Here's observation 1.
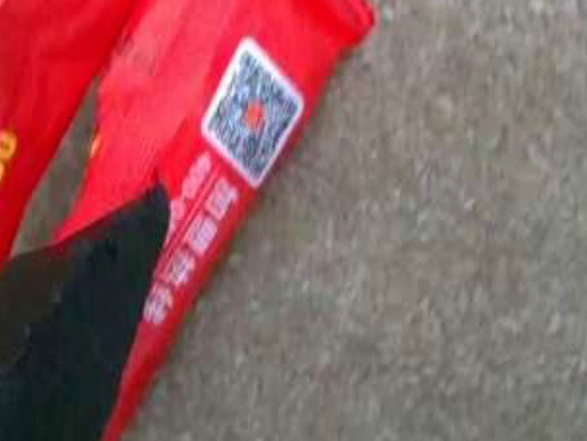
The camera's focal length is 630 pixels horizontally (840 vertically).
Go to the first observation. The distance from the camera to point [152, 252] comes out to 0.123 metres.
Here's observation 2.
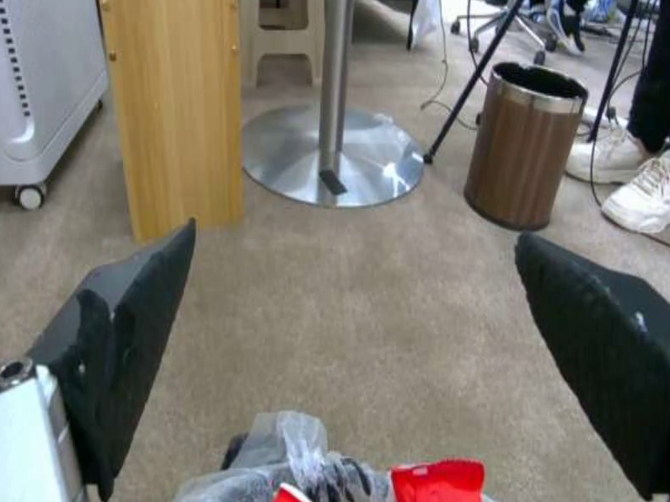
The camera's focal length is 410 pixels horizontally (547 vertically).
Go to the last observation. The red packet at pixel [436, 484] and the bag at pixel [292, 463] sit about 0.085 metres from each other.
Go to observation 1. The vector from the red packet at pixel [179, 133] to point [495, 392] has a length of 0.089 metres.
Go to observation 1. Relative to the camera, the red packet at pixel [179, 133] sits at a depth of 0.144 metres.
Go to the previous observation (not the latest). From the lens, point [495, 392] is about 0.150 metres away.
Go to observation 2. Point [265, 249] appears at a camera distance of 0.857 metres.
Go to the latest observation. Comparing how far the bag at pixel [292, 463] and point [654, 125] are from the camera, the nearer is the bag at pixel [292, 463].
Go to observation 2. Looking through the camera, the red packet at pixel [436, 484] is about 0.239 metres away.
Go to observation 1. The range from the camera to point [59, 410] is 0.092 metres.
